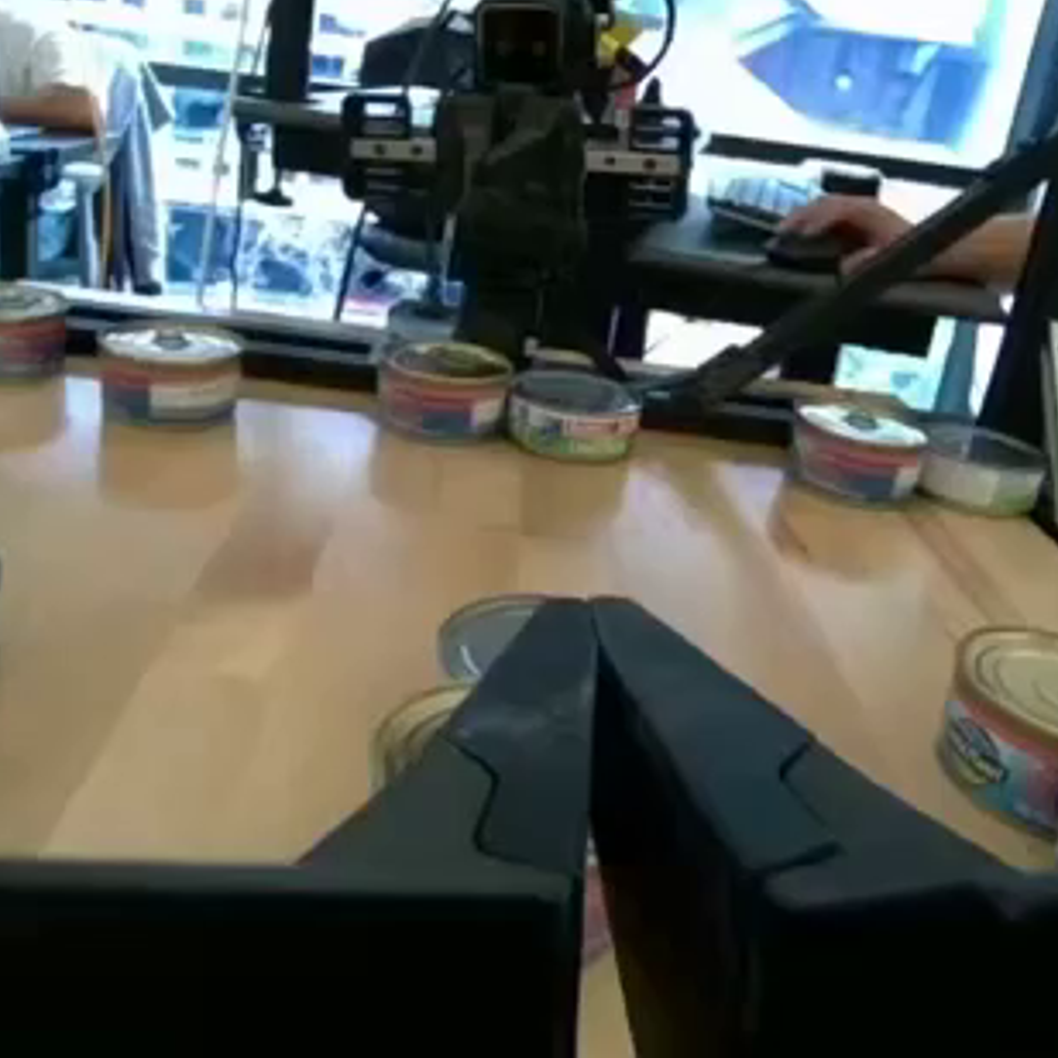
the tin at column 170, row 358 aperture needed ... 7.9 cm
Euclidean the tin at column 170, row 358–the can at column 1052, row 702 ... 48.2 cm
the tin at column 170, row 358 observed depth ... 64.6 cm
depth at the can at column 1052, row 702 ... 39.8 cm
